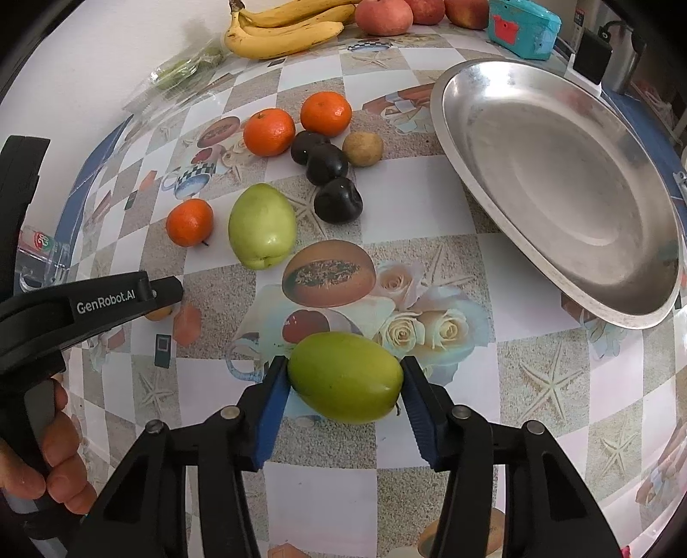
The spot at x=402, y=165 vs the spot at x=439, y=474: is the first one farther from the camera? yes
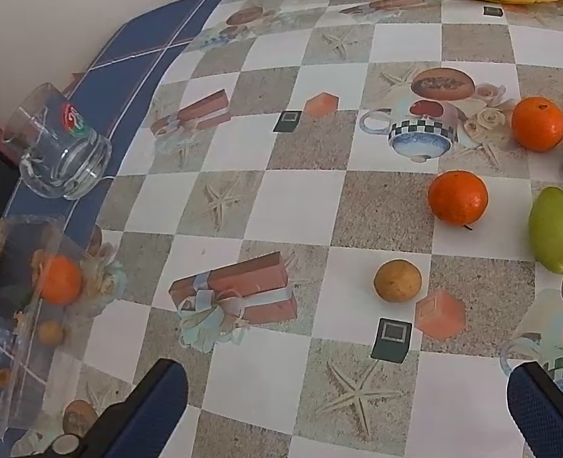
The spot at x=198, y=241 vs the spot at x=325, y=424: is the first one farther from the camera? yes
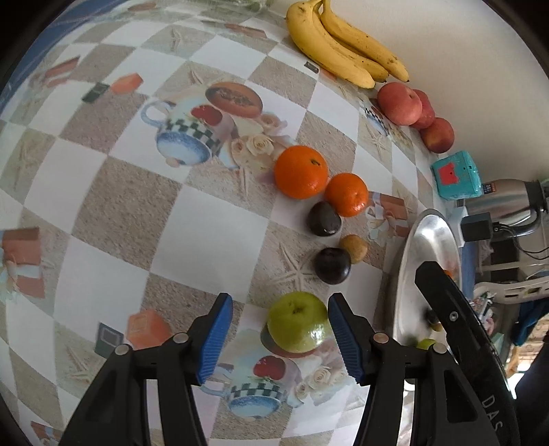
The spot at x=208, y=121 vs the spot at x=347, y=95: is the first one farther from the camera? no
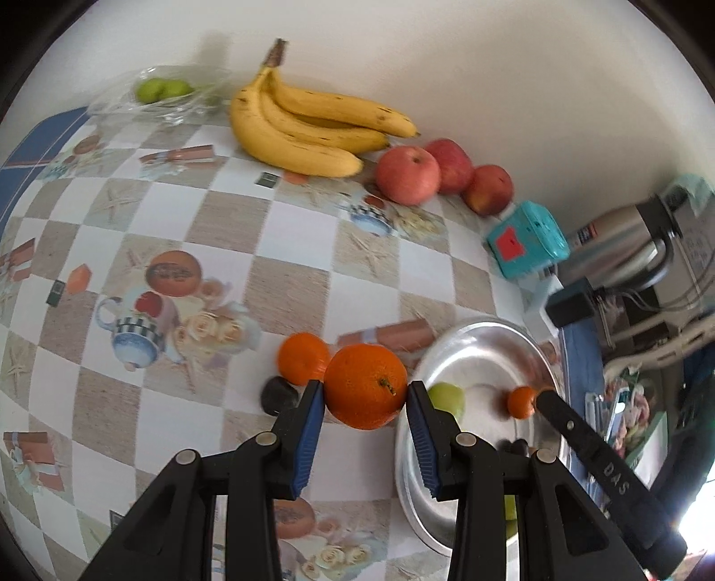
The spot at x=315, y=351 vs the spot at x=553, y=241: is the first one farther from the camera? no
